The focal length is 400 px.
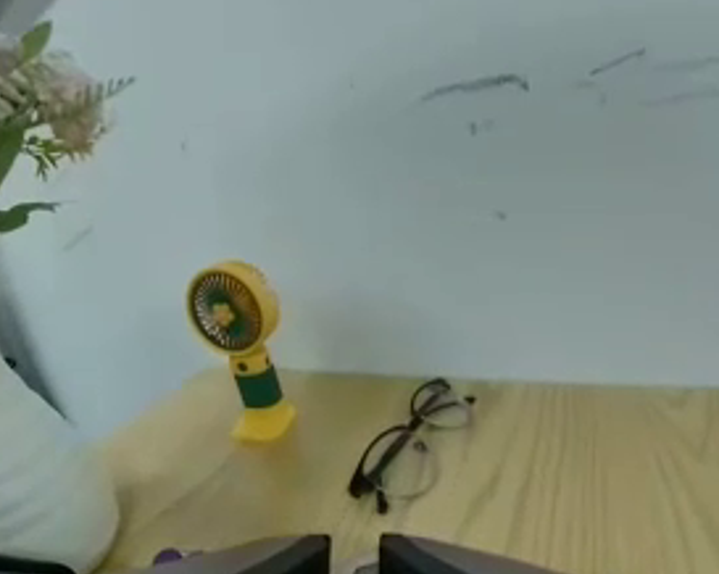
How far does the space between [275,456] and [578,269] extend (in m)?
0.272

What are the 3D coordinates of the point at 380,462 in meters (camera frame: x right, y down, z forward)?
(0.014, 0.116, 0.247)

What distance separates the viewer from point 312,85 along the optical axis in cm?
33.0

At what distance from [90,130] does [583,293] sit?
344 millimetres

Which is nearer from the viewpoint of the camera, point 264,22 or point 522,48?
point 522,48

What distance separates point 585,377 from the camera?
29.6 cm

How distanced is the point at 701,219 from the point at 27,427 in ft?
1.475

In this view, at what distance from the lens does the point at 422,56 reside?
286 millimetres

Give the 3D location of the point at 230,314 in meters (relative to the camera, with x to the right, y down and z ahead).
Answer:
(-0.099, 0.020, 0.298)

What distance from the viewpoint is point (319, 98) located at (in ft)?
1.083

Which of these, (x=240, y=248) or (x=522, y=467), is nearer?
(x=522, y=467)

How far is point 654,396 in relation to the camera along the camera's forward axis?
25.9cm

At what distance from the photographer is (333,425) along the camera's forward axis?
313 mm

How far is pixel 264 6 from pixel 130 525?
439mm

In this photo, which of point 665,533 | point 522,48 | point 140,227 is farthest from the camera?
point 140,227

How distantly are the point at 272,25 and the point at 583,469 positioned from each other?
42.5cm

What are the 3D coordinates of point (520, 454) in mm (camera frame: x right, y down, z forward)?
(108, 109, 239)

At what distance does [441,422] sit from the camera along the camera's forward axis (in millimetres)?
287

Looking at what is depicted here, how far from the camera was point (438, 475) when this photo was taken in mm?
235

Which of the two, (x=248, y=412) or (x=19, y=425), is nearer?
(x=19, y=425)

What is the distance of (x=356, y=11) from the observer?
11.61 inches

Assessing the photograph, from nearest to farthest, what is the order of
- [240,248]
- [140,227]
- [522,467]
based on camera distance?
[522,467], [240,248], [140,227]

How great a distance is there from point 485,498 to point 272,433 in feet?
0.593
